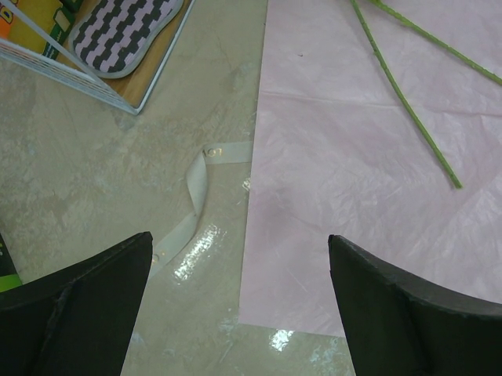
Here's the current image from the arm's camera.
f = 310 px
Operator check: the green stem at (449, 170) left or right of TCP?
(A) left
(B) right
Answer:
(B)
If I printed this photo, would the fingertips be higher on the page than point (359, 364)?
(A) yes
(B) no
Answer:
(A)
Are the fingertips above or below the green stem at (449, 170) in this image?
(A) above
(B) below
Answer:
(B)
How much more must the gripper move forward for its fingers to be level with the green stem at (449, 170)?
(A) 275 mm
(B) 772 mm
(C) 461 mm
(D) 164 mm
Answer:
(D)
